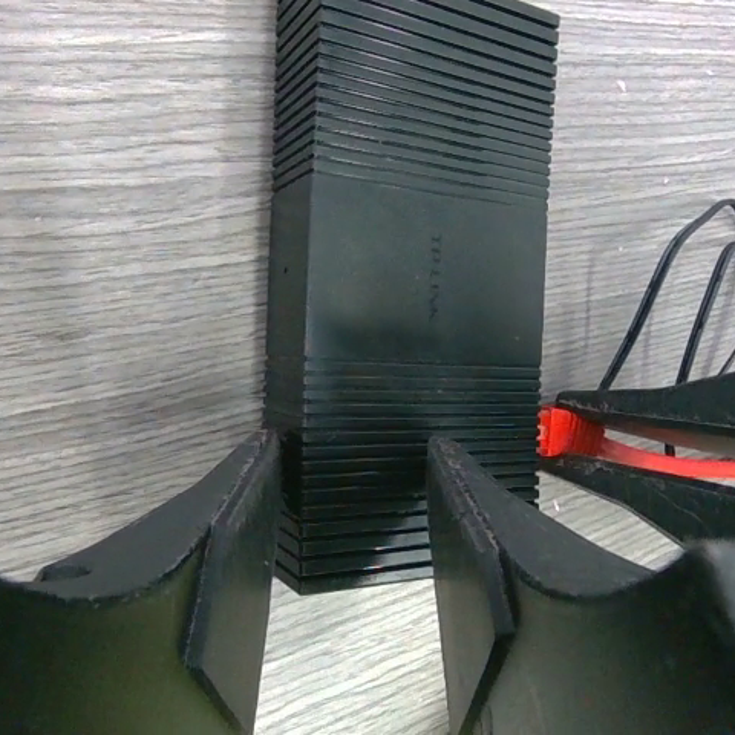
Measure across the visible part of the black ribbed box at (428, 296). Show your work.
Physical span ≈ 6.7 cm
Edges: (270, 291), (542, 300)
Span in pixels = √((542 - 270)² + (300 - 291)²) = 272 px
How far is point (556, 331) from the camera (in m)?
0.203
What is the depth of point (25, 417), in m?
0.137
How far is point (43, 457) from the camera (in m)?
0.139
